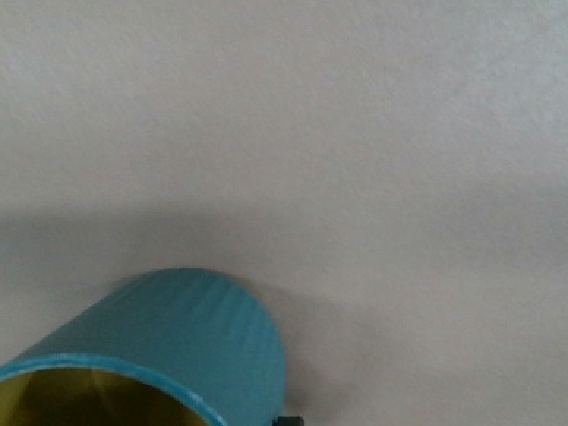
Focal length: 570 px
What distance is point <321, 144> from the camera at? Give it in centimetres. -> 20.4 cm.
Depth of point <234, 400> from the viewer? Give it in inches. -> 5.3 in.
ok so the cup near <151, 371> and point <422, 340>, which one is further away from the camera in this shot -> Point <422, 340>.
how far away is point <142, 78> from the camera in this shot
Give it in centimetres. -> 20.4 cm.
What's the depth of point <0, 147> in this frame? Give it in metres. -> 0.211 m.
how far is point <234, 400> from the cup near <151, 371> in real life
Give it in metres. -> 0.023 m.
